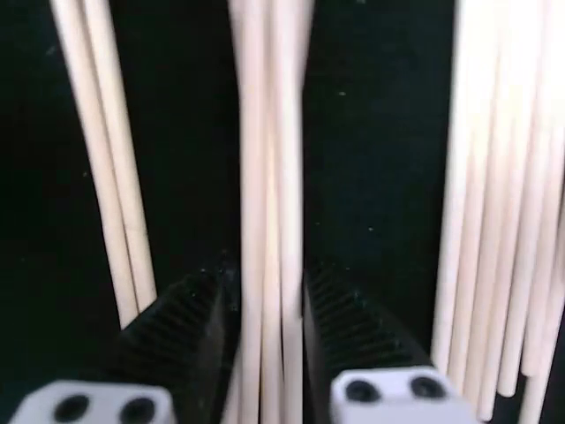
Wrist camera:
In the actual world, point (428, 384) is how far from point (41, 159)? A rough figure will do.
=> Somewhere around 4 in.
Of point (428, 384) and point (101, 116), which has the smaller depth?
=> Point (428, 384) is nearer the lens.
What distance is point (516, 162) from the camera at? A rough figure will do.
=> 4 in, roughly.
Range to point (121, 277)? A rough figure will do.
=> 5 in from the camera.
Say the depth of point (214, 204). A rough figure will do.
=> About 5 in from the camera.
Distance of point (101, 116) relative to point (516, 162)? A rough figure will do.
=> They're about 5 in apart.
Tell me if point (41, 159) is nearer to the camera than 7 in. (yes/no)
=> yes
